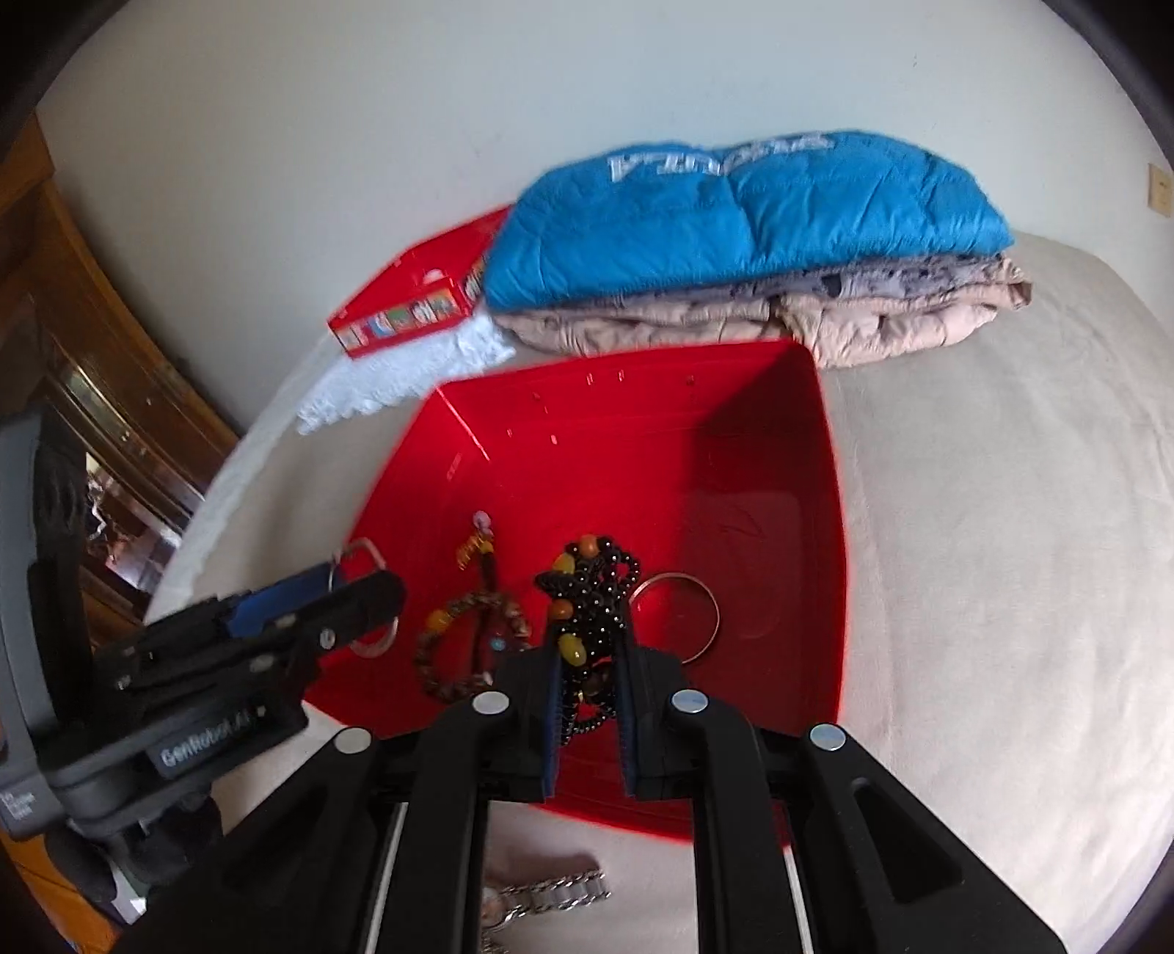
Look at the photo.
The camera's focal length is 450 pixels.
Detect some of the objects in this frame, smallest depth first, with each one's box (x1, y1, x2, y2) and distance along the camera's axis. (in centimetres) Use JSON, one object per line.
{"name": "brown bead bracelet", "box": [413, 591, 531, 704], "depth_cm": 25.2}
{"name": "pink folded blanket", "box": [494, 256, 1032, 368], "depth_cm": 26.2}
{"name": "red plastic box", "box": [310, 341, 846, 837], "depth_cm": 26.5}
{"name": "blue folded quilt", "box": [485, 131, 1013, 310], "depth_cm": 31.2}
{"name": "red plastic box", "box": [327, 206, 511, 357], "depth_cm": 43.4}
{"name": "white lace cloth", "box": [297, 305, 515, 434], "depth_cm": 46.3}

